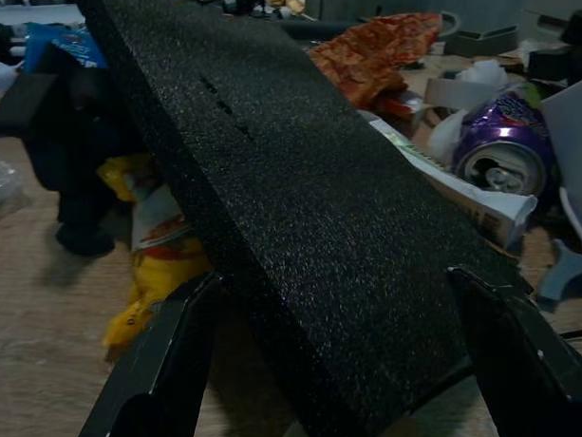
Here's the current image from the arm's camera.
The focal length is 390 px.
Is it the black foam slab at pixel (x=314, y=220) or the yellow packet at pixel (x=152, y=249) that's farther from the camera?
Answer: the yellow packet
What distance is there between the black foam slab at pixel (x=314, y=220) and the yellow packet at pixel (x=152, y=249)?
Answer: roughly 7.5 cm
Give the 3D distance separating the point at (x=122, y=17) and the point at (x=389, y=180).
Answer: roughly 13.3 cm
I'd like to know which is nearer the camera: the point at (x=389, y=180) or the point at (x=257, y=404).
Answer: the point at (x=257, y=404)
